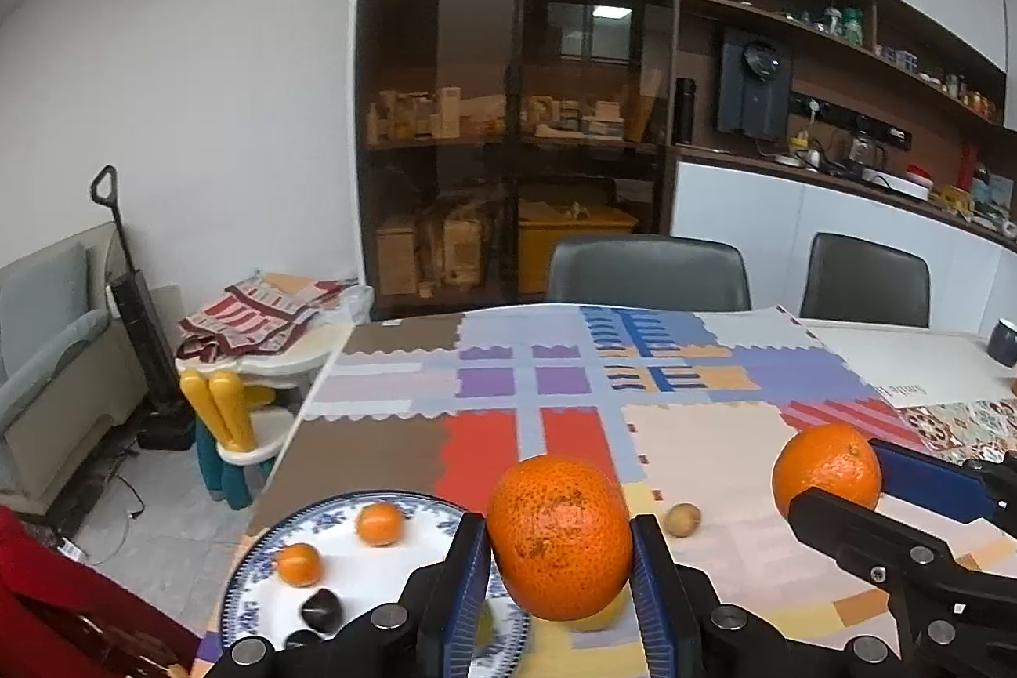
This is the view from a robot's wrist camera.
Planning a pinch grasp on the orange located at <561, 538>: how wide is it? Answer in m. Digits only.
0.033
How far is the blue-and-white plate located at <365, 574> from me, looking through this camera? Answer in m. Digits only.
0.309
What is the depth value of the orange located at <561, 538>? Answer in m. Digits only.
0.104
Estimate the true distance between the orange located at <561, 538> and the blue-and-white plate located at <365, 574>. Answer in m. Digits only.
0.263
